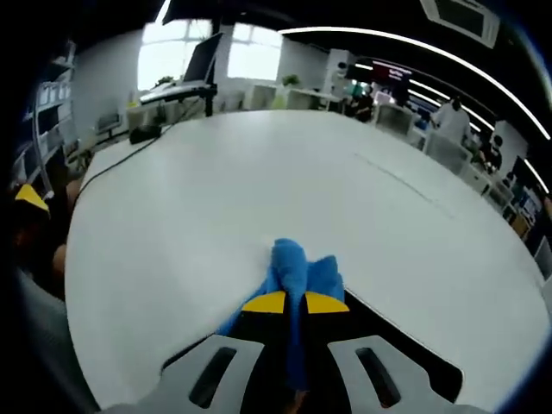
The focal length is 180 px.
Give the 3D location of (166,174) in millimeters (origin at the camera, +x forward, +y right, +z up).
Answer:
(236, -184, 56)

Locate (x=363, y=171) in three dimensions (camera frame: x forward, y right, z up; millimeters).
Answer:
(334, 156, 79)

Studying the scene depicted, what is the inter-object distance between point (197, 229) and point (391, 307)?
0.202 meters

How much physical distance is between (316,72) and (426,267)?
22.226ft

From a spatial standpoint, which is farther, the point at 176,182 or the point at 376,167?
the point at 376,167

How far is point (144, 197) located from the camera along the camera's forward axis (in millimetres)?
191

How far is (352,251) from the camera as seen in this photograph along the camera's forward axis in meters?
0.176

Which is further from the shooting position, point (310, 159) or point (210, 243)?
point (310, 159)

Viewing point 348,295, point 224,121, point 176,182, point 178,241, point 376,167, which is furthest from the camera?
point 224,121

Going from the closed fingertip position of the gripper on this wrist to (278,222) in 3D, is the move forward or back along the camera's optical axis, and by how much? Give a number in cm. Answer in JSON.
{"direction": "forward", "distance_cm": 6.6}

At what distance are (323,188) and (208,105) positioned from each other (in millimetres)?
763

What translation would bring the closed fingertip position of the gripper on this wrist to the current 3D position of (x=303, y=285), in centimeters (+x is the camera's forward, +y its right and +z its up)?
(-1.8, 0.0, 0.7)

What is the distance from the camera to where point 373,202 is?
254 mm

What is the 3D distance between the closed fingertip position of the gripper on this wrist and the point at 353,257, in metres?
0.071

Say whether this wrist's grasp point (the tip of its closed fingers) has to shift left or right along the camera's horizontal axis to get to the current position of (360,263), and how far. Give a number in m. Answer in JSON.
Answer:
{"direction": "right", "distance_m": 0.063}

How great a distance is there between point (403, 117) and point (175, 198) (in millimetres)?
2018

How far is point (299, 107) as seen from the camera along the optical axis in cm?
345.4

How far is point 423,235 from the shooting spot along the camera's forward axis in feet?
0.695

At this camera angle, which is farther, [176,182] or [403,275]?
[176,182]

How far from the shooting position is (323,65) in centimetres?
477.4

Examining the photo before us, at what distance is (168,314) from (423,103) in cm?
662.1

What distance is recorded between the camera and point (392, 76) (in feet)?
5.789

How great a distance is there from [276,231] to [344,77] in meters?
4.516

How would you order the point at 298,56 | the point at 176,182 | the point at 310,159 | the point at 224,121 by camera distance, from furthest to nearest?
1. the point at 298,56
2. the point at 224,121
3. the point at 310,159
4. the point at 176,182

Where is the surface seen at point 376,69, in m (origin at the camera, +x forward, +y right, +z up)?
(1.895, 1.392, 2.164)

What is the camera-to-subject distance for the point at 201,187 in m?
0.222

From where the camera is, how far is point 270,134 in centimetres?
41.7
